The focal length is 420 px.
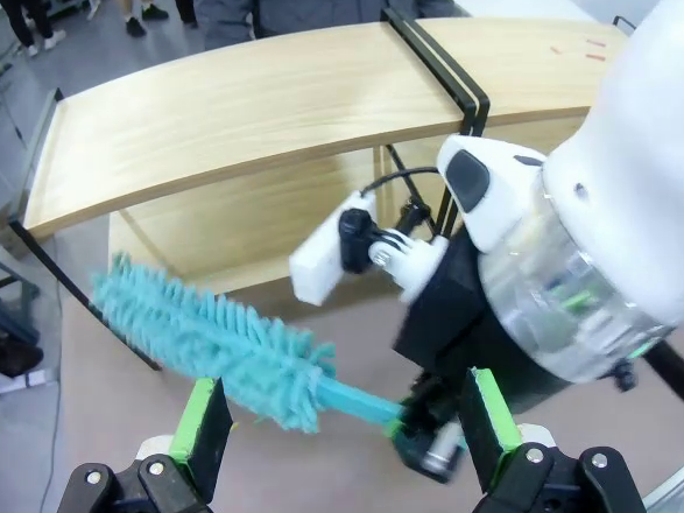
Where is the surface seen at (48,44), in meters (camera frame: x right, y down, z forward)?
(-2.294, -1.692, 2.456)

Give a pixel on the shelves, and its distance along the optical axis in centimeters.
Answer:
[255, 102], 36.1 centimeters

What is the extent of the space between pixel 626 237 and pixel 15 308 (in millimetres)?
1877

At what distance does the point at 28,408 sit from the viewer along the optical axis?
118.1 centimetres

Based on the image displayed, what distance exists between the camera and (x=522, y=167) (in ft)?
0.533

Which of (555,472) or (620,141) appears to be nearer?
(555,472)

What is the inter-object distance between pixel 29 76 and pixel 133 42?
0.879 m

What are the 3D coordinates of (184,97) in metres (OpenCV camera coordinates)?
(-0.151, -0.155, 0.370)

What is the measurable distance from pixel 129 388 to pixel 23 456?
1.108 m

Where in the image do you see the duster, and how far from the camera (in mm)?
(209, 336), 327 mm

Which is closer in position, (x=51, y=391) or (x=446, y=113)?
(x=446, y=113)

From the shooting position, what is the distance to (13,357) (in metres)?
1.195

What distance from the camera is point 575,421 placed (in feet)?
1.707

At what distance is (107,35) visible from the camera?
2425 millimetres

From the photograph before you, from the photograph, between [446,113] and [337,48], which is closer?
[446,113]

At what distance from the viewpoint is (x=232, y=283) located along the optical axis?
18.34 inches

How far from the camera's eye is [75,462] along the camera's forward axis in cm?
48.9

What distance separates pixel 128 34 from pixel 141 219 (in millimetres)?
2673

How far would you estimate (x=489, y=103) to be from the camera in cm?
33.3
